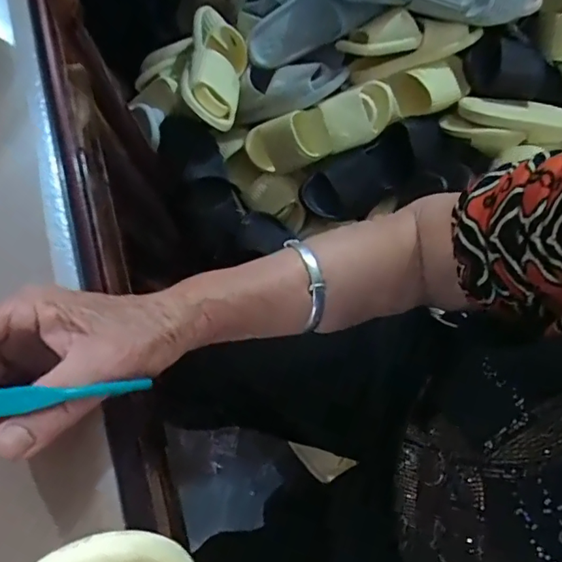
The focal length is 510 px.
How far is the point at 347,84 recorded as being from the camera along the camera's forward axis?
0.981m

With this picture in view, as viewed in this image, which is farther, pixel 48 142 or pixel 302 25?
pixel 302 25

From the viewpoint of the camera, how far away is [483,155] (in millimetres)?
995

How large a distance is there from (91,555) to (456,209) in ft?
0.881

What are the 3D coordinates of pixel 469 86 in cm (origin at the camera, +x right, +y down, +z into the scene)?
(35.3, -36.4, 95.4)

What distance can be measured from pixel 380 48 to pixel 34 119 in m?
0.705

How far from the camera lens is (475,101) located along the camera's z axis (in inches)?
37.17

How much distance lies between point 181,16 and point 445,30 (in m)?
0.694

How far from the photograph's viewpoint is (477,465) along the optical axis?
0.308 metres

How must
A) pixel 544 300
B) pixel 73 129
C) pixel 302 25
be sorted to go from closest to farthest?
pixel 544 300
pixel 73 129
pixel 302 25

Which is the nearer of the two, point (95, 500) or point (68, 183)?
point (95, 500)

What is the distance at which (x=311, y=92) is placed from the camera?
2.976 ft

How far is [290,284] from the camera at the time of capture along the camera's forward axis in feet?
1.040

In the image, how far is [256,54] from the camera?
1.031m

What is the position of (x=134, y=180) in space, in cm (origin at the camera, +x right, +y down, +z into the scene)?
(-21.0, -14.5, 72.9)

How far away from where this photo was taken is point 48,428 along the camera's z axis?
21.0 cm

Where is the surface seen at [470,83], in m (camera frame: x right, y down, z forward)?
(0.359, -0.372, 0.962)

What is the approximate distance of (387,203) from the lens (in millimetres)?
1012

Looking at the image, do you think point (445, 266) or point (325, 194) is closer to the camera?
point (445, 266)

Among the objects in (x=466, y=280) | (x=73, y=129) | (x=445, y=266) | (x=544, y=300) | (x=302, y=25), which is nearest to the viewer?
(x=544, y=300)

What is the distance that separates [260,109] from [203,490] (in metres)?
0.758

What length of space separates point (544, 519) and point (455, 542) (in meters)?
0.107

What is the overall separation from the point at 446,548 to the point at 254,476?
0.699m
